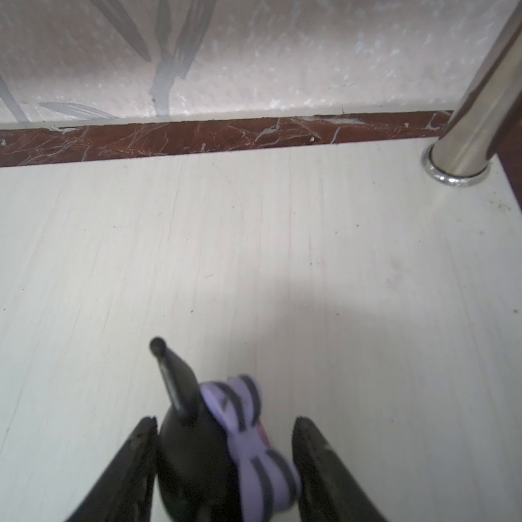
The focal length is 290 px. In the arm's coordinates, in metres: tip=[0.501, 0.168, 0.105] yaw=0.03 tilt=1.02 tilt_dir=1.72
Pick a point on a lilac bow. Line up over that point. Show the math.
Lilac bow: pixel (268, 475)
Going straight down, the gripper lands at: (224, 431)
Error right in the picture ≈ 0.015 m
Error up in the picture ≈ -0.009 m
Picture right, in the arm's axes = (cos(yaw), sin(yaw)) = (cos(0.03), sin(0.03)) = (1.000, 0.030)
Picture up, in the arm's axes = (-sin(yaw), cos(yaw)) = (-0.030, 1.000)
Move = error right × picture right + error up × picture up = 0.015 × (1.000, 0.030) + (-0.009) × (-0.030, 1.000) = (0.015, -0.009) m
New position = tip + move = (0.501, 0.168) + (0.015, -0.009) = (0.516, 0.159) m
Length of the move = √(0.015² + (-0.009)²) = 0.017 m
Lined up before moving (within 0.02 m)? 0.017 < 0.02, so yes
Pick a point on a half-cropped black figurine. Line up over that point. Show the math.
Half-cropped black figurine: pixel (225, 477)
Going straight down, the gripper lands at: (224, 431)
Error right in the picture ≈ 0.005 m
Error up in the picture ≈ -0.010 m
Picture right, in the arm's axes = (cos(yaw), sin(yaw)) = (cos(0.03), sin(0.03)) = (1.000, 0.030)
Picture up, in the arm's axes = (-sin(yaw), cos(yaw)) = (-0.030, 1.000)
Move = error right × picture right + error up × picture up = 0.005 × (1.000, 0.030) + (-0.010) × (-0.030, 1.000) = (0.005, -0.010) m
New position = tip + move = (0.501, 0.168) + (0.005, -0.010) = (0.506, 0.158) m
Length of the move = √(0.005² + (-0.010)²) = 0.011 m
Lined up before moving (within 0.02 m)? 0.011 < 0.02, so yes
